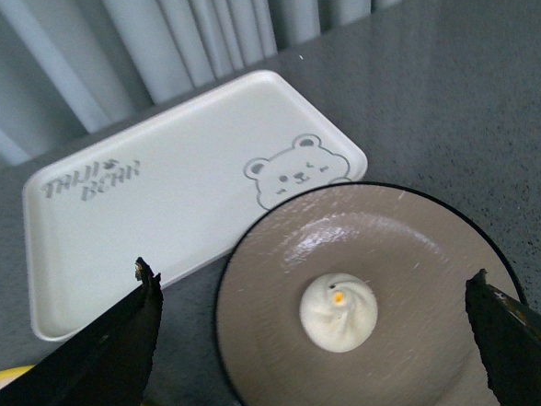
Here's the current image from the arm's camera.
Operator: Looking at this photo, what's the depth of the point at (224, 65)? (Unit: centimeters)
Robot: 56.6 cm
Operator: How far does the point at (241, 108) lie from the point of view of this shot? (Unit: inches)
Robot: 21.0 in
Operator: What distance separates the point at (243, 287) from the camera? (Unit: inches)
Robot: 11.1 in
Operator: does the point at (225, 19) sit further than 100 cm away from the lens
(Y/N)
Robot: N
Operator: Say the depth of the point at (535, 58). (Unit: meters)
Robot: 0.469 m
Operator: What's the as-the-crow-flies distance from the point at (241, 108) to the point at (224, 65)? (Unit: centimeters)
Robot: 8.4 cm
